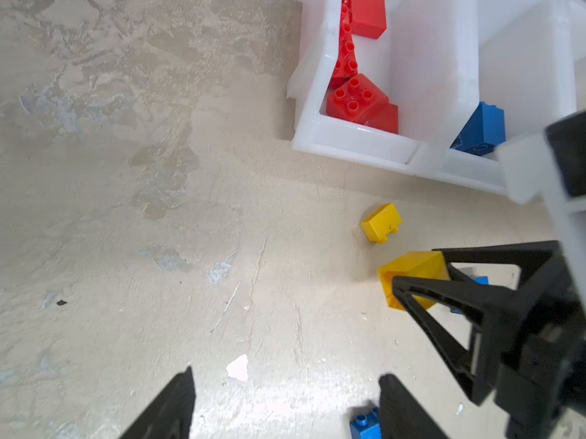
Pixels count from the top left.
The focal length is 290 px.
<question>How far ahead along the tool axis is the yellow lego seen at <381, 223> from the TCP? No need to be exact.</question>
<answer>The yellow lego seen at <381, 223> is 17 cm ahead.</answer>
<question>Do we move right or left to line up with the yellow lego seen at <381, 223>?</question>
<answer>Looks like right.</answer>
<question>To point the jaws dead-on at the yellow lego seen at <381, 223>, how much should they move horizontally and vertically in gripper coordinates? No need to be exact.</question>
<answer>The sideways and vertical offset from the gripper's axis to the yellow lego seen at <381, 223> is 9 cm right and 3 cm down.</answer>
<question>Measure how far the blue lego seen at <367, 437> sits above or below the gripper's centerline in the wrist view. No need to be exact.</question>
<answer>Offset is 16 cm down.</answer>
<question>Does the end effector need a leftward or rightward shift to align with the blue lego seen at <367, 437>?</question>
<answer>I'd say right.</answer>
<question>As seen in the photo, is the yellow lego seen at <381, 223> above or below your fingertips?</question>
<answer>In the photo, the yellow lego seen at <381, 223> is above the fingertips.</answer>
